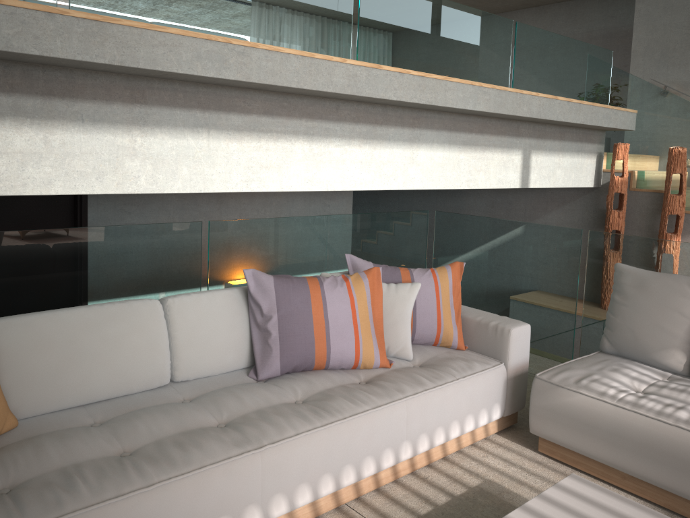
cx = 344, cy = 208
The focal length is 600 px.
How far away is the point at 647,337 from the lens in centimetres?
310

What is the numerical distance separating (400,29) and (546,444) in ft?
8.53

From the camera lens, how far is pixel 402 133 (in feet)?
13.5

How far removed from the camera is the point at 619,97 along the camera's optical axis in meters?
6.03

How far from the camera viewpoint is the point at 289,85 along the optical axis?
10.2ft

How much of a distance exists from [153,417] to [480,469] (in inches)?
59.3

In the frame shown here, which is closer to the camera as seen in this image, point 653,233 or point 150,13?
point 150,13

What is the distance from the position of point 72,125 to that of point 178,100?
1.77 ft

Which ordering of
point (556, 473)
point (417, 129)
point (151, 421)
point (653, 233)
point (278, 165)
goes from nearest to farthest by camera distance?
point (151, 421) → point (556, 473) → point (278, 165) → point (417, 129) → point (653, 233)

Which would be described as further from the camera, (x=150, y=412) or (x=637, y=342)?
(x=637, y=342)

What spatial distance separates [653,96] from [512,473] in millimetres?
4411

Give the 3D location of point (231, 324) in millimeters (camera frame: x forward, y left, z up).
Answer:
(2833, 540, -550)

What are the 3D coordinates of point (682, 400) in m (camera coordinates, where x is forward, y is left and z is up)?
(2.66, -1.51, -0.86)

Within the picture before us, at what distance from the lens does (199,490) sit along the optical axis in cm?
193

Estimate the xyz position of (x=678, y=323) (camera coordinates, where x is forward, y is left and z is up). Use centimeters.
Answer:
(303, -170, -58)

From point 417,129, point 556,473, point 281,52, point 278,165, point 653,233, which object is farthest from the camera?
point 653,233

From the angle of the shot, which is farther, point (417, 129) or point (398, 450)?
point (417, 129)

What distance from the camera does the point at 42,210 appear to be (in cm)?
434

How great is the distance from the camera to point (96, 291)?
11.0 feet

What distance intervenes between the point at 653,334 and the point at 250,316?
6.80ft

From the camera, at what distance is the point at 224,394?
2513mm

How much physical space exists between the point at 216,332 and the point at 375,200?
5996mm

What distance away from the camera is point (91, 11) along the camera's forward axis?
2642 mm
